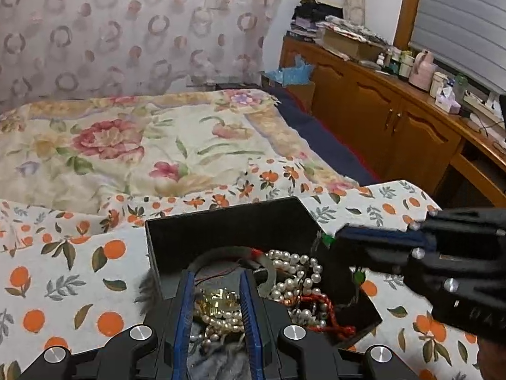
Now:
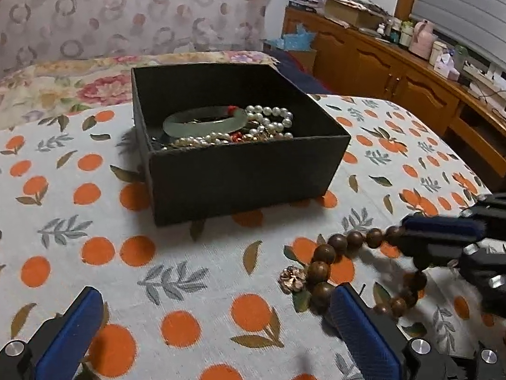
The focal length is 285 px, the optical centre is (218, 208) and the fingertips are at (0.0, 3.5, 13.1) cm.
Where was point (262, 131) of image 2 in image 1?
[289, 287]
